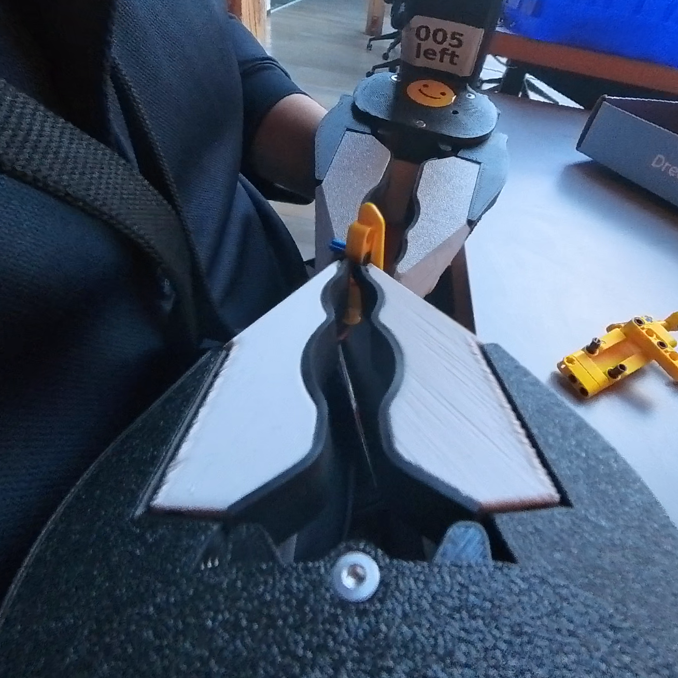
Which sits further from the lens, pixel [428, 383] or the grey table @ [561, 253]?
The grey table @ [561, 253] lies farther out.
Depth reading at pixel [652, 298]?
About 29.1 centimetres.
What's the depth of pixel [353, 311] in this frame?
About 14.1 centimetres from the camera.
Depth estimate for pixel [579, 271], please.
Somewhere near 30.4 centimetres.
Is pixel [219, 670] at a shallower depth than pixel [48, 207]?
yes
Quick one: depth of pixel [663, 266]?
Maybe 32.3 centimetres.
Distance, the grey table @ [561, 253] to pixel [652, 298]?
Around 7.0 centimetres.
